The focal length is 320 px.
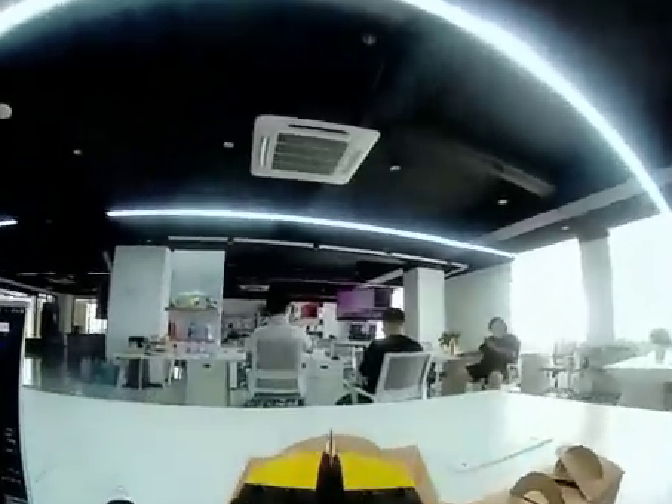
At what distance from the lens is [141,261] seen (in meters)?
4.093

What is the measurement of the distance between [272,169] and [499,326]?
3.094 meters

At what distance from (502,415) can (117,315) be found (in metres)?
4.747

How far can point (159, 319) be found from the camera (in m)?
3.886

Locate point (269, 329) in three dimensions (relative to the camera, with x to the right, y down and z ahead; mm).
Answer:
(-579, 667, 2614)

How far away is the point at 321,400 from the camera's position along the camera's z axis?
8.983ft

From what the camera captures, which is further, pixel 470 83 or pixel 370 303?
pixel 370 303

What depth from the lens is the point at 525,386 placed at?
3.444 metres

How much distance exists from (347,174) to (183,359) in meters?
2.409

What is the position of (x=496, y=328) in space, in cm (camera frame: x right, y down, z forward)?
(198.3, 85.7, 341.9)

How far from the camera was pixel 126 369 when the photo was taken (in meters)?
3.269

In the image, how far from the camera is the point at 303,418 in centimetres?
80.1

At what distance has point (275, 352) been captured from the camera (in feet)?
8.343

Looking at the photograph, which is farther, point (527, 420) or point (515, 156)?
point (515, 156)

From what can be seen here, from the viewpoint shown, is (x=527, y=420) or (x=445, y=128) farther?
(x=445, y=128)

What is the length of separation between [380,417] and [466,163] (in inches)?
109.10

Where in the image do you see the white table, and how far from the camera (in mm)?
(196,448), 490 mm

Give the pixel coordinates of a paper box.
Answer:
[402, 466]

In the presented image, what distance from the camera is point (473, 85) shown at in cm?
192.2
